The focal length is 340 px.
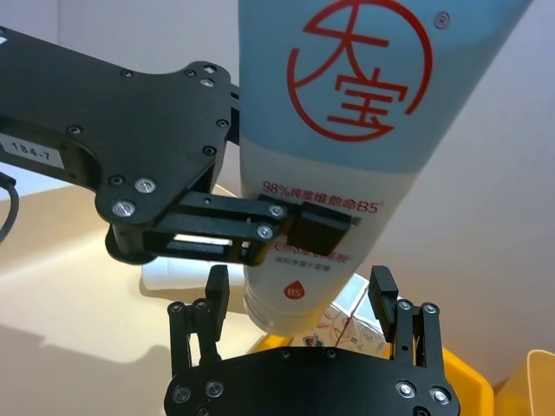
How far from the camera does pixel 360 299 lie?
295 mm

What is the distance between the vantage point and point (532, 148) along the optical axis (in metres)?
0.267

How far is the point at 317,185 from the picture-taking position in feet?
0.405

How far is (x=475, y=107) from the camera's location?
0.918 ft

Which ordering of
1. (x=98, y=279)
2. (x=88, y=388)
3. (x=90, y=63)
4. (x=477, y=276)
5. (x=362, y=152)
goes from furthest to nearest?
1. (x=98, y=279)
2. (x=477, y=276)
3. (x=88, y=388)
4. (x=90, y=63)
5. (x=362, y=152)

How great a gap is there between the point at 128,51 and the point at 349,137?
0.487 m

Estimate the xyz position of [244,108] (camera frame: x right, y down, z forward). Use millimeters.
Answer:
(-11, -32, 108)

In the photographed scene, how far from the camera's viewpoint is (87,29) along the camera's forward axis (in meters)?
0.513

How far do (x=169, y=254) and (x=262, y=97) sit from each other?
5.9cm

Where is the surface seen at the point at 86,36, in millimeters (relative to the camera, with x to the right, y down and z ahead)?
(-296, -264, 518)

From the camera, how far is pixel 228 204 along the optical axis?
0.413ft

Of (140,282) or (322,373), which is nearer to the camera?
(322,373)

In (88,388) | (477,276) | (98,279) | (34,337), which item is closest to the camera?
(88,388)

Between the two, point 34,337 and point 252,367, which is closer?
point 252,367

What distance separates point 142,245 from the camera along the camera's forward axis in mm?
107

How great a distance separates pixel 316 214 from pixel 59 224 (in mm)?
321

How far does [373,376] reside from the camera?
113mm

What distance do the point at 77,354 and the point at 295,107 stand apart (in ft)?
0.976

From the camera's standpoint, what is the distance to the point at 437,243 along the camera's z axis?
0.327 metres

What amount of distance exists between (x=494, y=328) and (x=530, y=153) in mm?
167

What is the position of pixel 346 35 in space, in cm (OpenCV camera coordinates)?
(1.7, -4.3, 8.4)

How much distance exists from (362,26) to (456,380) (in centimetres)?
33.9

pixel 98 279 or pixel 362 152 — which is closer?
pixel 362 152
